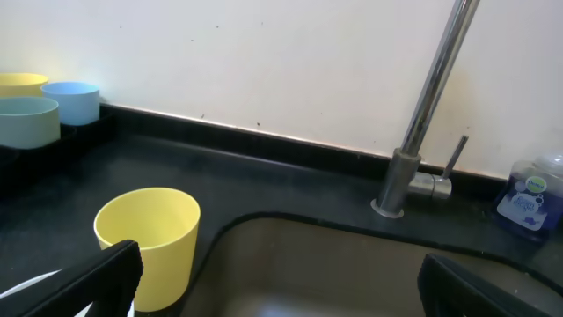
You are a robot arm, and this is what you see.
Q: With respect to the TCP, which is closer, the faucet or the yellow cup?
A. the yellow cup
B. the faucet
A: A. the yellow cup
